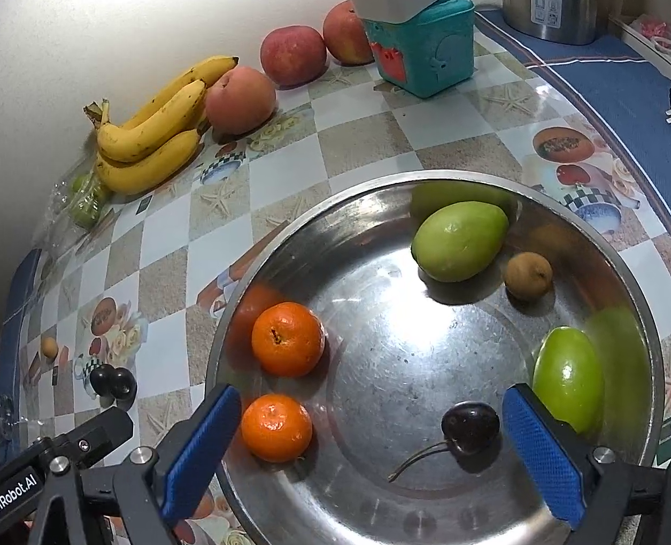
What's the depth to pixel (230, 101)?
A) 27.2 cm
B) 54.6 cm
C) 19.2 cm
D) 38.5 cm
A)
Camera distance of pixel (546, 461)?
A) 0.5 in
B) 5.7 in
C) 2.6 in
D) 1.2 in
C)
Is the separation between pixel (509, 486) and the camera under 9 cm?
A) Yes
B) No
B)
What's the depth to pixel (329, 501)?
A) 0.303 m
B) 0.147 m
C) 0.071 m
B)
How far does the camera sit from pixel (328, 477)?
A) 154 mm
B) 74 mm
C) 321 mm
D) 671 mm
A)
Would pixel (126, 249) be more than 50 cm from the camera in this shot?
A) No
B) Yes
A)
